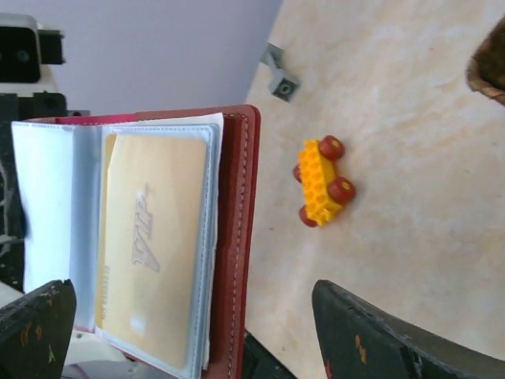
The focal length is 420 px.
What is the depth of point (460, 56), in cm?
35.6
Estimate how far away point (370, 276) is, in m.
0.373
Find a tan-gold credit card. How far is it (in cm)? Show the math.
Position in the image: (154, 182)
Edge pixels: (141, 350), (156, 136)
Size in the image = √((156 − 141)² + (350 − 136)²) = 215 px
Physical size ≈ 8.5 cm
Depth = focal length × physical size / size in the image = 420 × 8.5 / 215 = 16.6 cm
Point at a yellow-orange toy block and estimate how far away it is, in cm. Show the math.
Position in the image: (318, 171)
Edge pixels: (302, 185), (333, 179)
Size in the image = √((333 − 302)² + (185 − 179)²) = 32 px
Physical size ≈ 3.3 cm
Depth = focal length × physical size / size in the image = 420 × 3.3 / 32 = 43.3 cm
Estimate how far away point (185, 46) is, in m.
0.784
